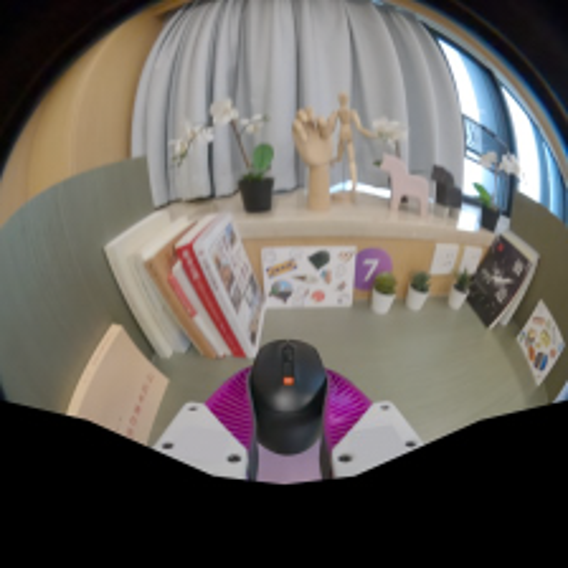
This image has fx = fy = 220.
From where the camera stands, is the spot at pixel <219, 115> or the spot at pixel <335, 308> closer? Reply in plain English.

The spot at pixel <219, 115> is closest.

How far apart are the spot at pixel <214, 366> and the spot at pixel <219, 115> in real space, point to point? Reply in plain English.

0.502 m

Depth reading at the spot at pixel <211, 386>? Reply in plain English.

It's about 0.363 m away.

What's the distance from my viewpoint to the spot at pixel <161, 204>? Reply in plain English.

It's 0.729 m away.

